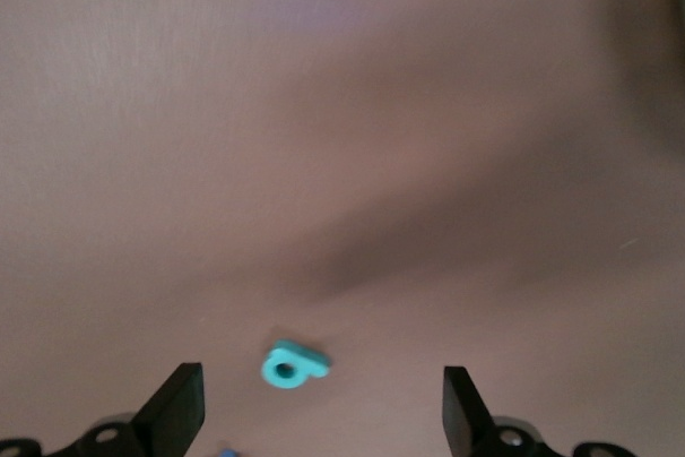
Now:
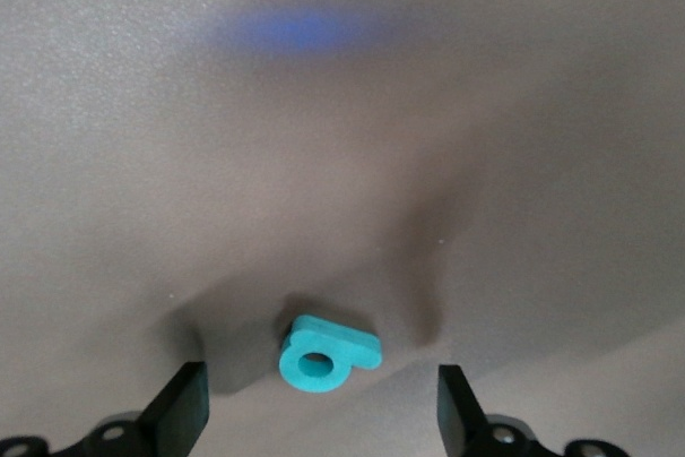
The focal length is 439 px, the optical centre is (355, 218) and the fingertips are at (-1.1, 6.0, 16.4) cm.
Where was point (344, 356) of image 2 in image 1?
[304, 368]
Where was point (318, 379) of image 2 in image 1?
[286, 379]
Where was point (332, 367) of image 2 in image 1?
[296, 373]
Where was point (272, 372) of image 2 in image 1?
[256, 372]
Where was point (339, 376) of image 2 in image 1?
[300, 379]
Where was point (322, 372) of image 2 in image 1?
[289, 376]
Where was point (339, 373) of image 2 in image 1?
[300, 378]
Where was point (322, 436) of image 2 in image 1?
[284, 416]
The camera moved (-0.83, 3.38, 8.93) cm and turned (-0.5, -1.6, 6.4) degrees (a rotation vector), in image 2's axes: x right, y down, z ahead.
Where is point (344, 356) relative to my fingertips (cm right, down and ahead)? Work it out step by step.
In image 1: (304, 368)
Lens distortion: small, but the parallax is too slight for a reliable depth
Depth ≈ 14.4 cm
Right of the camera = (x - centre x) * depth / focal length = (344 - 355) * 14.4 / 439 = -0.4 cm
Down from the camera = (y - centre y) * depth / focal length = (356 - 218) * 14.4 / 439 = 4.5 cm
Offset = (right, down, depth) - fingertips = (-0.4, 4.5, 14.4) - (-1.1, 6.0, 16.4) = (0.7, -1.5, -2.0) cm
Is that point where the fingertips would close? maybe
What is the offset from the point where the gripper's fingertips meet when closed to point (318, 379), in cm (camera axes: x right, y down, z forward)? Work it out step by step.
In image 1: (286, 379)
Lens distortion: small
Without the rotation = (286, 379) rotated by (0.5, 1.6, -6.4) degrees = (317, 380)
Disparity in x = 317 - 318 = -1 px, too small to triangulate
Depth ≈ 14.7 cm
Right of the camera = (x - centre x) * depth / focal length = (318 - 355) * 14.7 / 439 = -1.2 cm
Down from the camera = (y - centre y) * depth / focal length = (379 - 218) * 14.7 / 439 = 5.4 cm
Offset = (right, down, depth) - fingertips = (-1.2, 5.4, 14.7) - (-1.1, 6.0, 16.4) = (-0.1, -0.6, -1.7) cm
Is that point where the fingertips would close? yes
